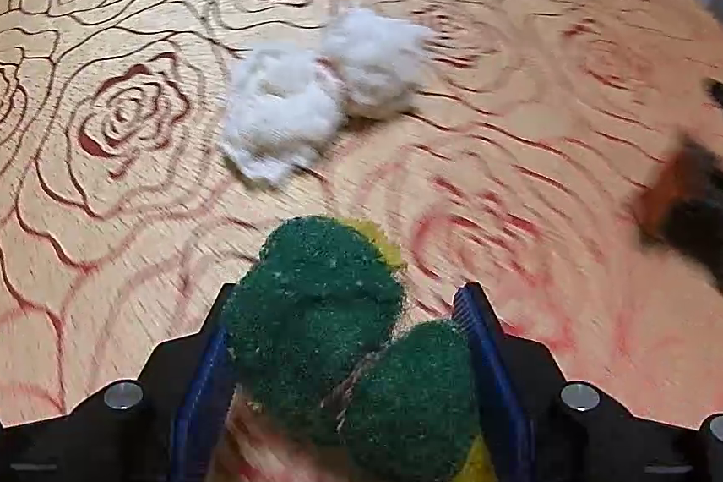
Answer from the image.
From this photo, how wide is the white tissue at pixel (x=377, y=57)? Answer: Approx. 42 millimeters
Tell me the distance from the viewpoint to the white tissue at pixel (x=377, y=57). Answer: Approx. 198 millimeters
